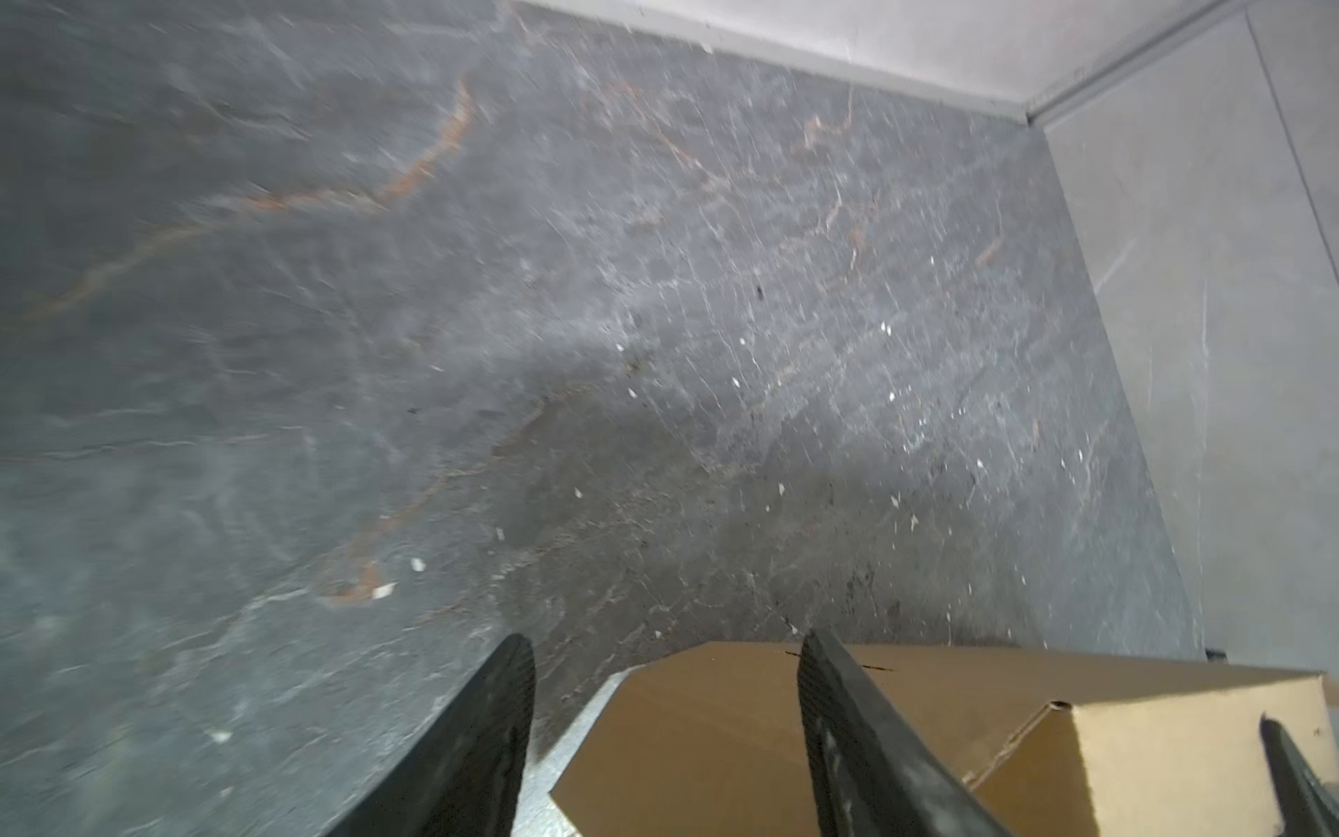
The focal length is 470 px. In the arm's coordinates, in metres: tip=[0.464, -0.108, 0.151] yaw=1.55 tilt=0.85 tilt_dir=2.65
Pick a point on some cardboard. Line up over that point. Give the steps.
Cardboard: pixel (1090, 745)
Spot straight below the gripper: (522, 595)
Offset right in the image ≈ 0.113 m
Offset up in the image ≈ -0.025 m
Image right, in the arm's axes = (cos(yaw), sin(yaw)) = (cos(1.55), sin(1.55)) = (0.021, 1.000)
Image up, in the arm's axes = (-sin(yaw), cos(yaw)) = (-1.000, 0.021)
Move = offset right · image right + offset up · image up = 0.113 · (0.021, 1.000) + (-0.025) · (-1.000, 0.021) = (0.027, 0.112) m
New position = tip + move = (0.464, -0.108) + (0.027, 0.112) = (0.491, 0.004) m
Length of the move = √(0.027² + 0.112²) = 0.115 m
Lined up to begin with (within 0.02 m)? 0.115 ≥ 0.02, so no
